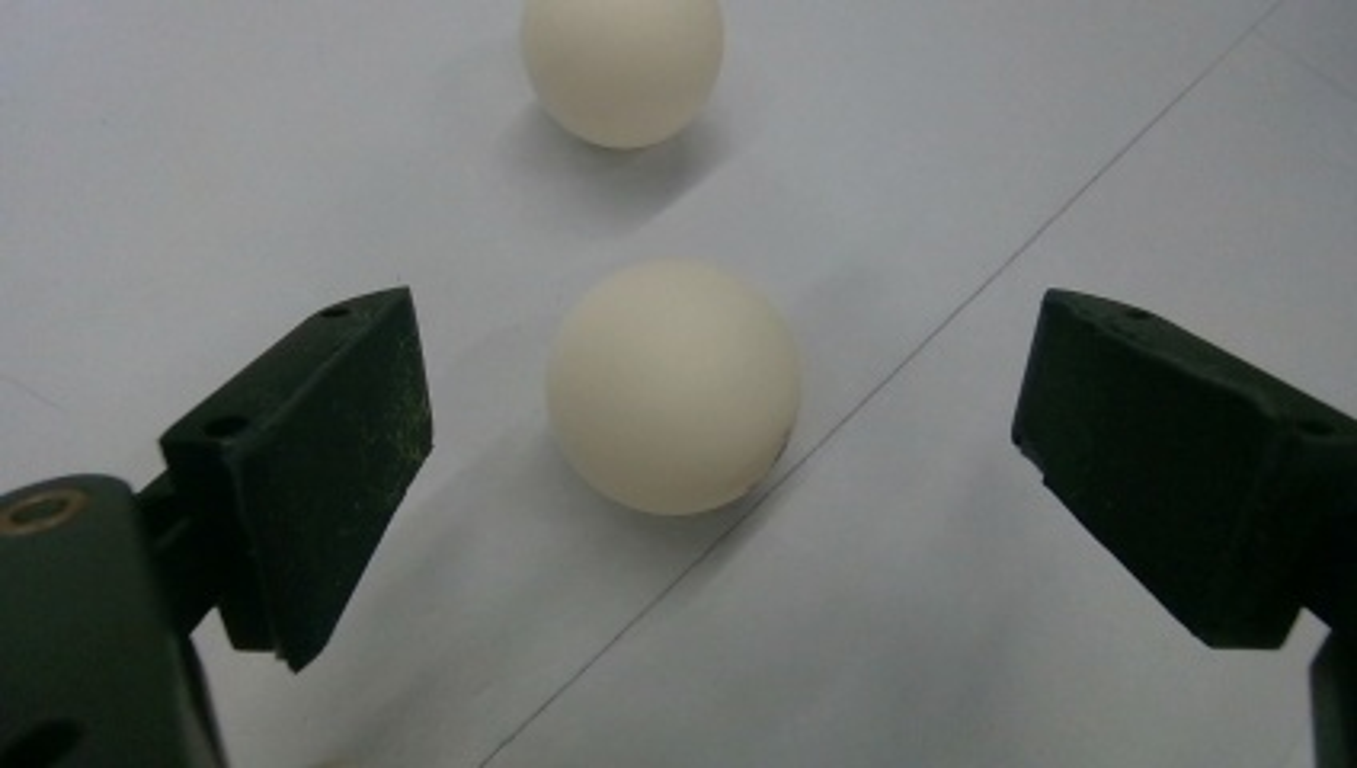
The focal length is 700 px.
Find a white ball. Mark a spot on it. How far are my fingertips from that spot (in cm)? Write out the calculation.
Where the fingertips would meet: pixel (708, 353), depth ≈ 10.8 cm
White ball: pixel (676, 372), depth ≈ 9.7 cm
Ahead = object depth - fingertip depth = 9.7 - 10.8 = -1.1 cm
Right of the fingertips ≈ -0.5 cm
Down from the fingertips ≈ 0.3 cm
Distance = √(ahead² + right² + down²) = √((-1.1)² + (-0.5)² + 0.3²) = 1.2 cm
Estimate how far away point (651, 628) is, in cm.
11.5
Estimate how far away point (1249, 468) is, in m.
0.065
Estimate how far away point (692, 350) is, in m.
0.097
